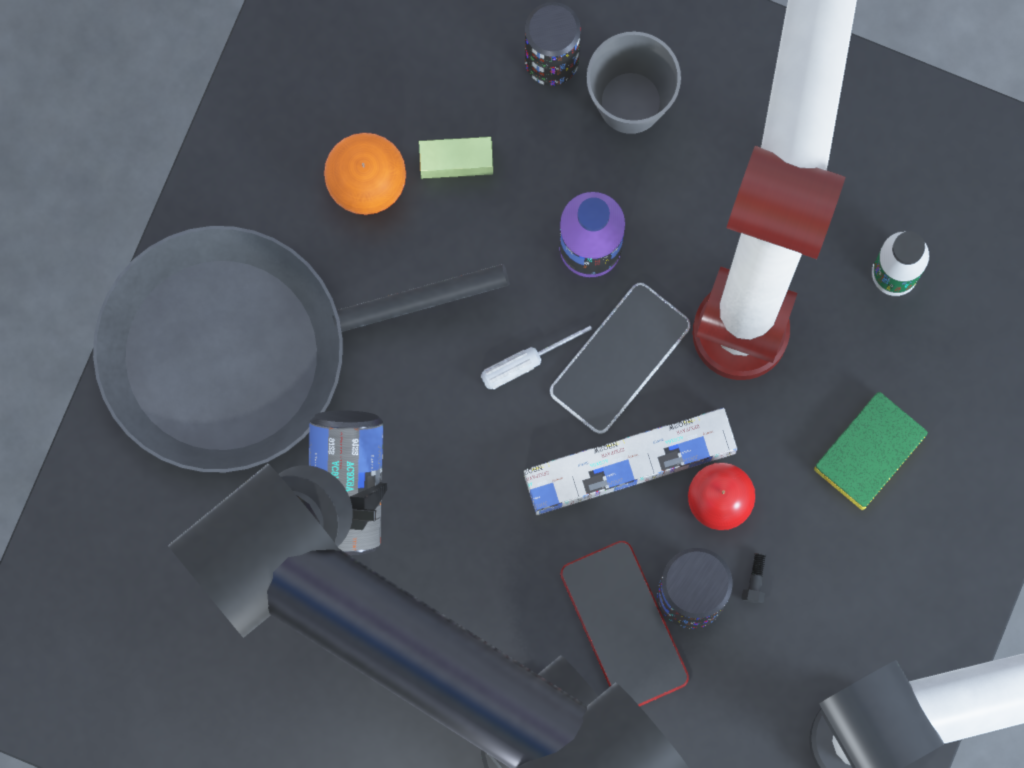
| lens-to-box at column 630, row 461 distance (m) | 3.73 |
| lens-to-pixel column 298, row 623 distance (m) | 3.20 |
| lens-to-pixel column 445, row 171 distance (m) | 3.78 |
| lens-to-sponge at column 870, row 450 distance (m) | 3.74 |
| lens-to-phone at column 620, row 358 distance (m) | 3.77 |
